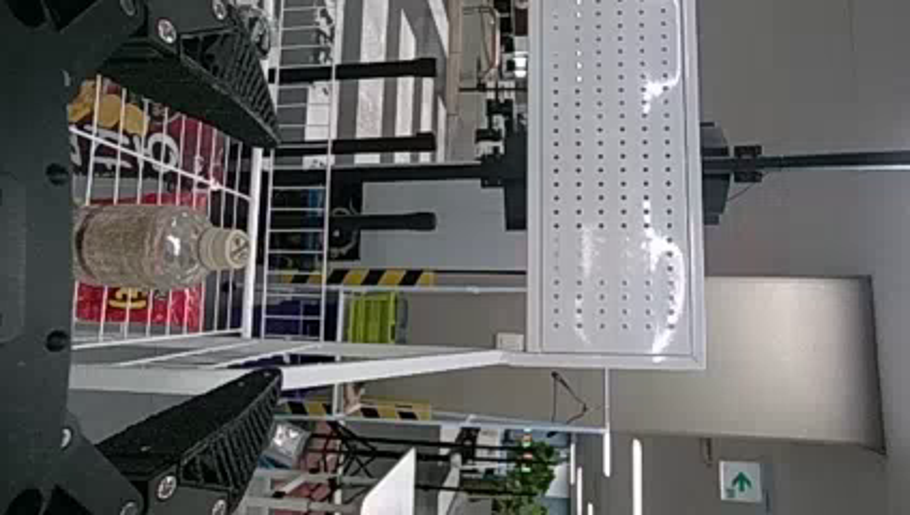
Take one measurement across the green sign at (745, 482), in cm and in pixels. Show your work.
Real size ≈ 22.5 cm
Edges: (720, 482), (760, 482)
Size in pixels = 760 − 720 = 40 px
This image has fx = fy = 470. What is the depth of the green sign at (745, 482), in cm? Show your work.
Distance from the camera = focal length × real size / size in pixels = 470 × 22.5 / 40 = 264.4 cm
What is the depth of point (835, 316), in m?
1.977
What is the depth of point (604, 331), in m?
0.511
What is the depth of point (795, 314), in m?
1.996
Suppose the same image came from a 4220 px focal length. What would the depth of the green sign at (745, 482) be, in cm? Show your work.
Distance from the camera = focal length × real size / size in pixels = 4220 × 22.5 / 40 = 2373.8 cm
